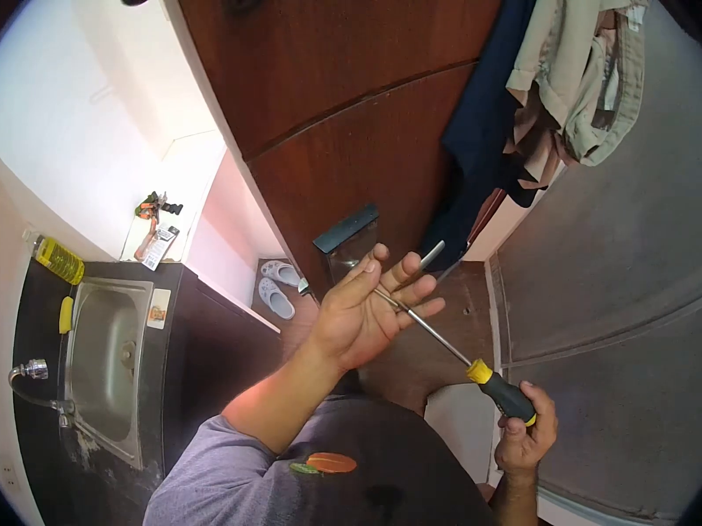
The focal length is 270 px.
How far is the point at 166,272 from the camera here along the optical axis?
48.2cm

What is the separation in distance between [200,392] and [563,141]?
0.880 m

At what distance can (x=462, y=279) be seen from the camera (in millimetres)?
1358

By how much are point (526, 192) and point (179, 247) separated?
2.753 ft

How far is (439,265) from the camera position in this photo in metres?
0.600

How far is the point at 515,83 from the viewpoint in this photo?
19.8 cm

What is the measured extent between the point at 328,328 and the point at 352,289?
0.044m

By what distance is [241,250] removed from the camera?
48.66 inches

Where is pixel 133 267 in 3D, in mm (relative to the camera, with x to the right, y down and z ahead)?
(-525, 8, 496)

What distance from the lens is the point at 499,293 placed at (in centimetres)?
118.1

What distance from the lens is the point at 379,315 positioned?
0.268 metres

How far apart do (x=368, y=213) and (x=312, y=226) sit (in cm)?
6.1

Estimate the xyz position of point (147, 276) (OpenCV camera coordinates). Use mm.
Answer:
(-462, 28, 486)

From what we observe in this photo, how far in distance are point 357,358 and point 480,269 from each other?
1.340 m

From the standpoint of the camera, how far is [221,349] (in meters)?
0.663

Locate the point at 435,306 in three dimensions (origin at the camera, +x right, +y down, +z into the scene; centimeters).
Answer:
(8.3, 4.2, 25.4)

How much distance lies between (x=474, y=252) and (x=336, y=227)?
1347mm

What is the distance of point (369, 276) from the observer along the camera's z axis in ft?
0.867
